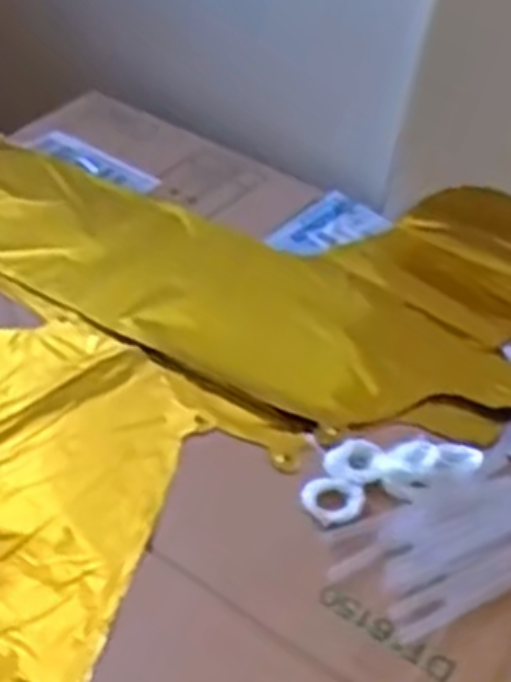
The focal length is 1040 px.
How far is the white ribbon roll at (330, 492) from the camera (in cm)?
49.1
